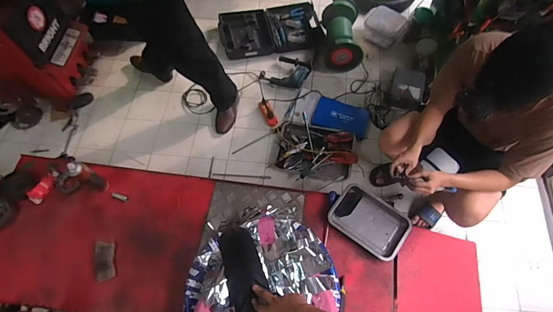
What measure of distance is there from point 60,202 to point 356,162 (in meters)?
1.289

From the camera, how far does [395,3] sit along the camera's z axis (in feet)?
6.458

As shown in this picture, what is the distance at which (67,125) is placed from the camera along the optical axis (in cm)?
180.4

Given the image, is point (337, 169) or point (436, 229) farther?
point (337, 169)

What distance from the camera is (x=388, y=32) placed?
1863 mm

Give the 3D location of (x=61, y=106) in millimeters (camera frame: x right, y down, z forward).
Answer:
(-1125, -259, 1854)

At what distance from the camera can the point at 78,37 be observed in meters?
1.765

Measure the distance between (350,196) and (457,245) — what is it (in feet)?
1.722

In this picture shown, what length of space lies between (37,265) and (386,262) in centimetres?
135.0

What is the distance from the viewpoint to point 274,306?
2.165 feet

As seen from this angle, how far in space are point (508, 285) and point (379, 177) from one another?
2.287ft

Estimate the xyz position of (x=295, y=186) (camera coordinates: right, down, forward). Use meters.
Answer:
(0.097, 0.146, 1.587)

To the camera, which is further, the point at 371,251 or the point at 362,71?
the point at 362,71

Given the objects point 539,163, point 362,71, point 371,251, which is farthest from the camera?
point 362,71

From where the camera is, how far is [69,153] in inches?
68.53

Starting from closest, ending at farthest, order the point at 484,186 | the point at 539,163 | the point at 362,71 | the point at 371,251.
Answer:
the point at 539,163
the point at 484,186
the point at 371,251
the point at 362,71

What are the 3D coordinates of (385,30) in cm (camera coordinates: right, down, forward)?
(62.5, -70.8, 186.0)

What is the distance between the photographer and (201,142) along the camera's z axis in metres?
1.737

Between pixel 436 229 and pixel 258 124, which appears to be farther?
pixel 258 124

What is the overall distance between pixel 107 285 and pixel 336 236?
0.891 meters

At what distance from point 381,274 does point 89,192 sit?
4.038 ft

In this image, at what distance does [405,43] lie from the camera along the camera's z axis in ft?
6.291

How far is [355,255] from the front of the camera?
126.8 cm
